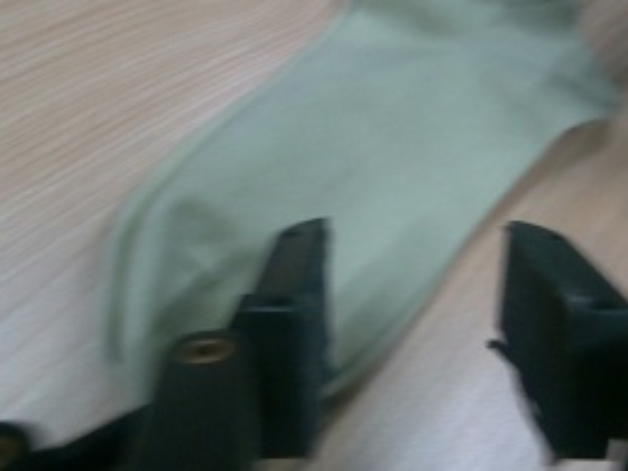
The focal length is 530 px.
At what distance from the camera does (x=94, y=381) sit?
127mm

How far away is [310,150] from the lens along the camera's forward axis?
0.16 m

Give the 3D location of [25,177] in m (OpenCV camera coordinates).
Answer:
(-0.073, -0.015, 0.145)

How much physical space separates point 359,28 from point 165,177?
0.283 ft

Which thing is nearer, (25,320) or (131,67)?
(25,320)

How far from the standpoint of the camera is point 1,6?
16.5 centimetres

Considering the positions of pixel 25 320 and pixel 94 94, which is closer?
pixel 25 320

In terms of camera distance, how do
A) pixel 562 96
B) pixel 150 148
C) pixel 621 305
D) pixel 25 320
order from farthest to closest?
pixel 562 96 > pixel 150 148 > pixel 25 320 > pixel 621 305

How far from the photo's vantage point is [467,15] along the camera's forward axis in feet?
0.61

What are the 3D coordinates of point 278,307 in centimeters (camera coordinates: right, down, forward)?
(-0.5, 1.0, 7.7)

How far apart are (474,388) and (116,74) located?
5.31 inches

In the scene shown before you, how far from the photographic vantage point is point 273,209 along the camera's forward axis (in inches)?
5.48

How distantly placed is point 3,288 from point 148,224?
0.123ft

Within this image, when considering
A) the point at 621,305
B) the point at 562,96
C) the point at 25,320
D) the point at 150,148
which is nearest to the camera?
the point at 621,305

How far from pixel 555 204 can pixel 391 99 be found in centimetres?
6.4

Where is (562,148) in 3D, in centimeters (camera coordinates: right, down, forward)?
(8.7, -3.0, 17.8)

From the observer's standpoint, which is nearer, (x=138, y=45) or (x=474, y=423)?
(x=474, y=423)

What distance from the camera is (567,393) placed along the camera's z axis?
73 millimetres

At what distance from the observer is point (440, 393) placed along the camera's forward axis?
0.449 ft

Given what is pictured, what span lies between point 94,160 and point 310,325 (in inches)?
3.81

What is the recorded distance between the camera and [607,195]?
0.17 meters

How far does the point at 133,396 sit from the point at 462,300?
8.8 centimetres

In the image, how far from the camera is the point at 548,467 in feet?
0.44
